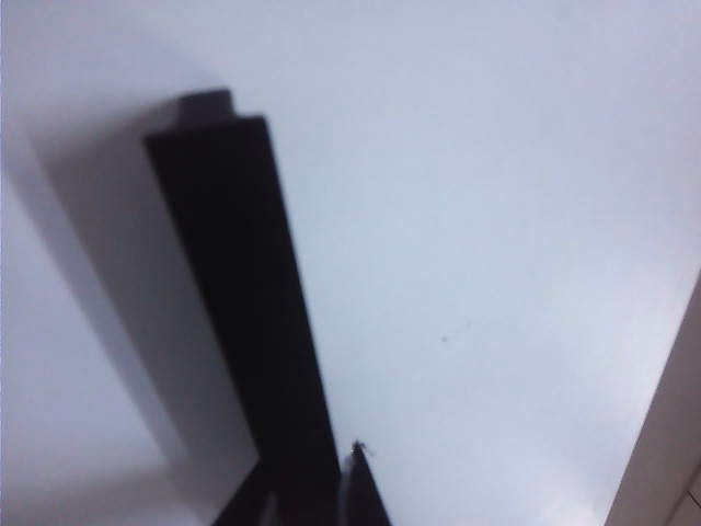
### Depth reading at the handle @ (x=241, y=307) in millimetres? Just the number.
70

### what depth is the spot at pixel (x=134, y=35) at
(in millimetres) Just the number.
62

### How much distance separates the camera from the spot at pixel (x=292, y=424) in millimetres? Just the number.
82

### Given the spot at pixel (x=296, y=426) and the spot at pixel (x=221, y=143), return the one closer to the camera.
spot at pixel (x=221, y=143)

### Distance of the spot at pixel (x=291, y=267) from the lens in millimetres? Just the number.
69

